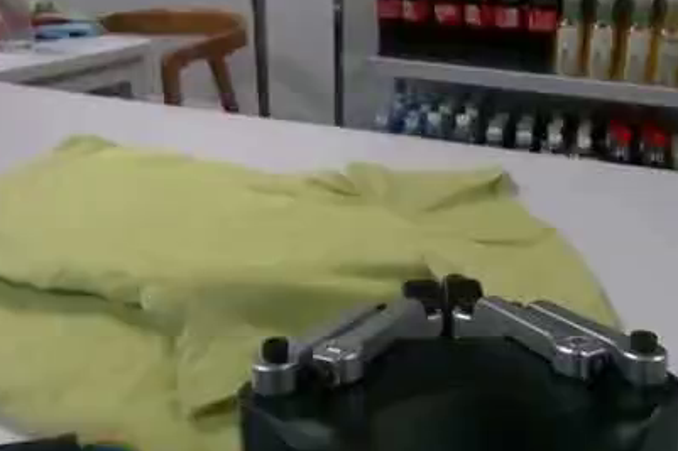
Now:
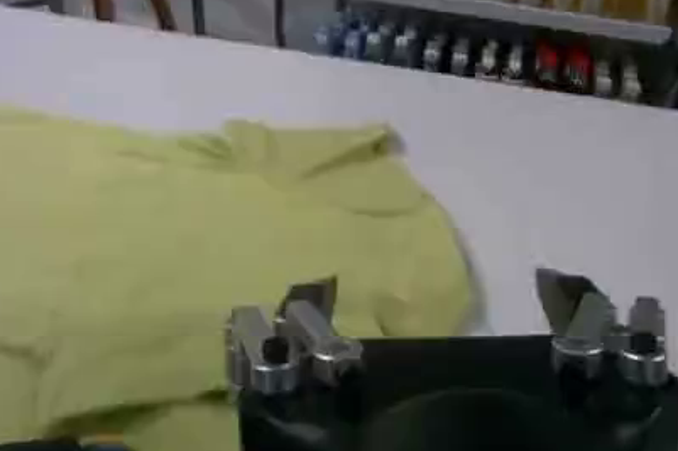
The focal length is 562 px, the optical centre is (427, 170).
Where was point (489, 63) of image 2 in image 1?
[556, 140]
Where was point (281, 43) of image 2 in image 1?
[340, 123]
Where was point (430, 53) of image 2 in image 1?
[493, 131]
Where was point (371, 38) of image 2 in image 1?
[431, 117]
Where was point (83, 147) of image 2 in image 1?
[110, 240]
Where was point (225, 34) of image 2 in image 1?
[285, 116]
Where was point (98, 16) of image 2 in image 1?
[168, 100]
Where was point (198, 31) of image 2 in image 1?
[263, 112]
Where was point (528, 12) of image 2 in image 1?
[596, 86]
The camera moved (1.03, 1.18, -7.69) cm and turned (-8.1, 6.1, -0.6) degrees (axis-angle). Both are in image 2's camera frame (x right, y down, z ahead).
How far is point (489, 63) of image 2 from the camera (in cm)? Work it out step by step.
Same point in image 1: (556, 140)
Lens distortion: small
With the camera's turn undone = (556, 140) rotated by (8.1, -6.1, 0.6) degrees = (497, 61)
Parallax in x = 497 - 489 = 8 px, too small to triangulate
Estimated depth ≈ 140.8 cm
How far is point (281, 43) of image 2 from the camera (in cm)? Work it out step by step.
Same point in image 1: (340, 123)
Lens distortion: small
With the camera's turn undone = (340, 123) rotated by (8.1, -6.1, 0.6) degrees = (276, 38)
Parallax in x = 276 - 281 = -5 px, too small to triangulate
Estimated depth ≈ 137.5 cm
